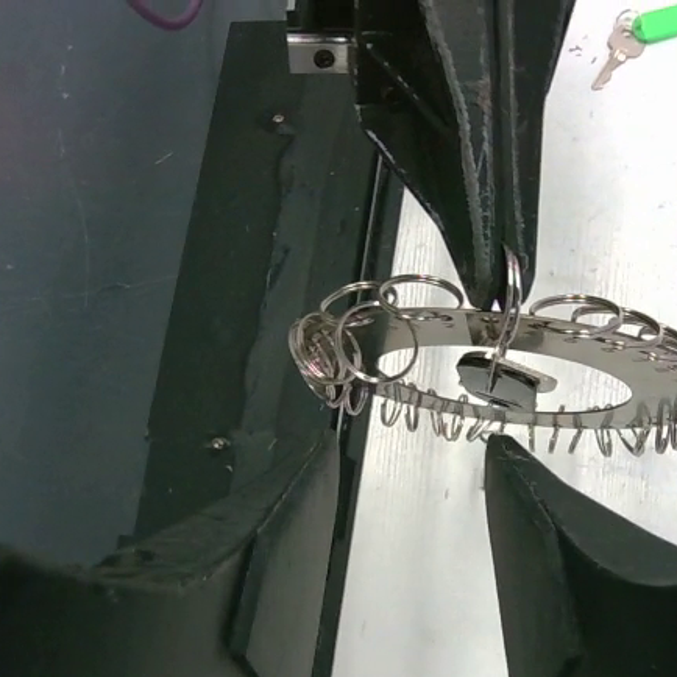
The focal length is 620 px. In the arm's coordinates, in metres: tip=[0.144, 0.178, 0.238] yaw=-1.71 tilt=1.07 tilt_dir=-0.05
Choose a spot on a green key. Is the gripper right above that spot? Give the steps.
Green key: pixel (649, 24)
Spot straight below the gripper: (479, 477)
Error right in the image ≈ 0.124 m
Error up in the image ≈ 0.306 m
Image right, in the arm's axes = (cos(yaw), sin(yaw)) = (cos(-1.71), sin(-1.71)) = (-0.139, -0.990)
Image up, in the arm's axes = (-sin(yaw), cos(yaw)) = (0.990, -0.139)
Move = error right × image right + error up × image up = 0.124 × (-0.139, -0.990) + 0.306 × (0.990, -0.139) = (0.286, -0.165) m
New position = tip + move = (0.144, 0.178) + (0.286, -0.165) = (0.430, 0.013) m
Distance to move = √(0.286² + (-0.165)²) = 0.330 m
Lined up (within 0.02 m)? 0.330 ≥ 0.02, so no
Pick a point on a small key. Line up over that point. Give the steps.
Small key: pixel (624, 47)
Spot straight below the gripper: (479, 477)
Error right in the image ≈ 0.107 m
Error up in the image ≈ 0.294 m
Image right, in the arm's axes = (cos(yaw), sin(yaw)) = (cos(-1.71), sin(-1.71)) = (-0.139, -0.990)
Image up, in the arm's axes = (-sin(yaw), cos(yaw)) = (0.990, -0.139)
Move = error right × image right + error up × image up = 0.107 × (-0.139, -0.990) + 0.294 × (0.990, -0.139) = (0.276, -0.147) m
New position = tip + move = (0.144, 0.178) + (0.276, -0.147) = (0.420, 0.031) m
Distance to move = √(0.276² + (-0.147)²) = 0.313 m
Lined up to begin with (within 0.02 m)? 0.313 ≥ 0.02, so no
